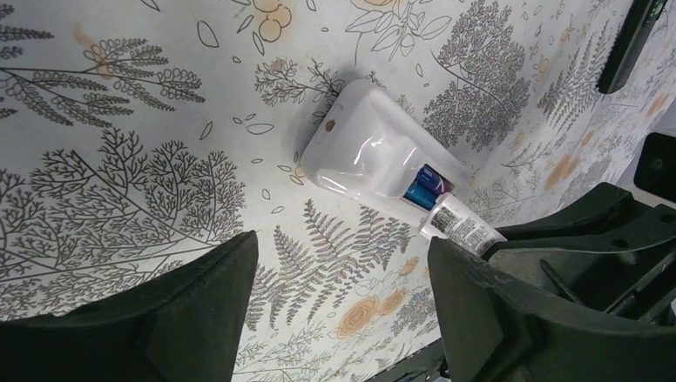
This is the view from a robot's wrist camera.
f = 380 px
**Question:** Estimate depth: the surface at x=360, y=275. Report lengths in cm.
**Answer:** The surface at x=360, y=275 sits about 25.3 cm away.

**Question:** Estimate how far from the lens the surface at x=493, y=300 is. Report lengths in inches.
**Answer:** 3.5 in.

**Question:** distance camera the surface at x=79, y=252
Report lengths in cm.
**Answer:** It's about 12.7 cm away.

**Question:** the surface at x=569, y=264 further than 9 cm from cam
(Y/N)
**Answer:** Y

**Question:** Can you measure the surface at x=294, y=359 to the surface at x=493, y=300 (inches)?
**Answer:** Approximately 8.0 in.

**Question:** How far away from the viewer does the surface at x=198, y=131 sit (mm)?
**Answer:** Maybe 131 mm.

